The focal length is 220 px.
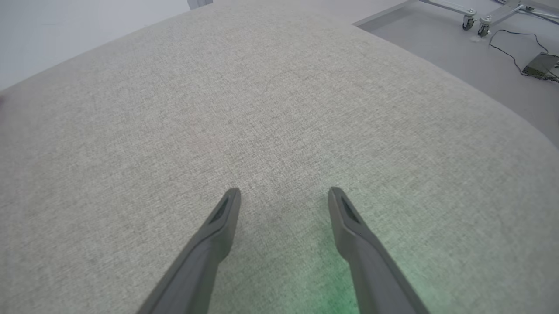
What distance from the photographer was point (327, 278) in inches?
4.06

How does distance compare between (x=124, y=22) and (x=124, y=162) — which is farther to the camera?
(x=124, y=22)

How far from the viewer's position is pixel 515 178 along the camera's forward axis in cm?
13.0

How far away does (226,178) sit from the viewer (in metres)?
0.132

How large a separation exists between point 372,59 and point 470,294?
188mm

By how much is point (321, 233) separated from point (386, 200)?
1.69 inches

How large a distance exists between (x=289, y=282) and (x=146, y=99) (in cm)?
17.5

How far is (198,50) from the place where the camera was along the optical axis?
0.728ft

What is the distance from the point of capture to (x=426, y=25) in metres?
0.948

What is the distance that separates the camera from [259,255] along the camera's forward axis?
10.9cm

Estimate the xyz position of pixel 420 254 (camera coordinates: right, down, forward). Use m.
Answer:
(0.073, 0.051, 0.108)

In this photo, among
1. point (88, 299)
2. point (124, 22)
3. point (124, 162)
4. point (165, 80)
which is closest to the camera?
point (88, 299)

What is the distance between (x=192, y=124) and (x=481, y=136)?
207 mm

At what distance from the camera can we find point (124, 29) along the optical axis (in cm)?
44.2

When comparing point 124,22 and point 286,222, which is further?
point 124,22

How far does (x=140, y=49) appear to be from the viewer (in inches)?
9.44

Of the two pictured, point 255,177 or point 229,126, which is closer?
point 255,177

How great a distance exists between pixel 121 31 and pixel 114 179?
0.472 meters

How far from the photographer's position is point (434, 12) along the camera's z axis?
1.008m

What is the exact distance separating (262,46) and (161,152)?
0.478 ft

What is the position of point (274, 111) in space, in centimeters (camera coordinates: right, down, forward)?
(-0.3, -3.3, 16.1)

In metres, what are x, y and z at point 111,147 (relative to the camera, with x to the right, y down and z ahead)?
(-0.118, -0.006, 0.149)

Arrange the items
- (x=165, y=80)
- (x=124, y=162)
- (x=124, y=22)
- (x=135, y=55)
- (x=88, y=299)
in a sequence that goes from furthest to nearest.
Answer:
(x=124, y=22)
(x=135, y=55)
(x=165, y=80)
(x=124, y=162)
(x=88, y=299)
